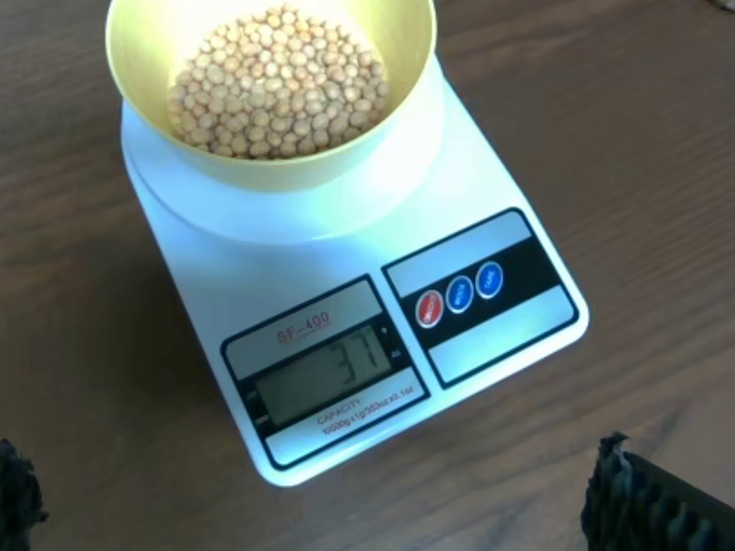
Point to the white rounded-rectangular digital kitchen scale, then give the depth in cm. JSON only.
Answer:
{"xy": [313, 269], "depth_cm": 24.2}

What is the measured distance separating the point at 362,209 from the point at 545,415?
116 millimetres

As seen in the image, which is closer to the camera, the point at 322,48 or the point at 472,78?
the point at 322,48

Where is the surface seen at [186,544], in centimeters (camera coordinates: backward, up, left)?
(-22.2, -10.5, 7.1)

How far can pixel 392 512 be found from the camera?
234 mm

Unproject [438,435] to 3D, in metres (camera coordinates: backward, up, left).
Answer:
(-0.246, -0.066, -0.028)

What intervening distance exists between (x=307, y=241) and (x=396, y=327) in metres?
0.05

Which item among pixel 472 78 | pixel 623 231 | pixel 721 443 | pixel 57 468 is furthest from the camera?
pixel 472 78

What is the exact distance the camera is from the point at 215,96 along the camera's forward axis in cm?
23.5

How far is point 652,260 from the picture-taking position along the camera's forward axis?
283 millimetres

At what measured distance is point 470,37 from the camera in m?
0.32

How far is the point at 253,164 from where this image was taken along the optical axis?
0.19 m

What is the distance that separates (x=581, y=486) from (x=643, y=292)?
0.303 ft

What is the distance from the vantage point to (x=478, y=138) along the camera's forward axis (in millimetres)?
273

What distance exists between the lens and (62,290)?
25.2 centimetres

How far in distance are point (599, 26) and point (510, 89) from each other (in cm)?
6.9

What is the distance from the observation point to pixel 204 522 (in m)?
0.23

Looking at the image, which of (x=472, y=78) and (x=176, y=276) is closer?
(x=176, y=276)
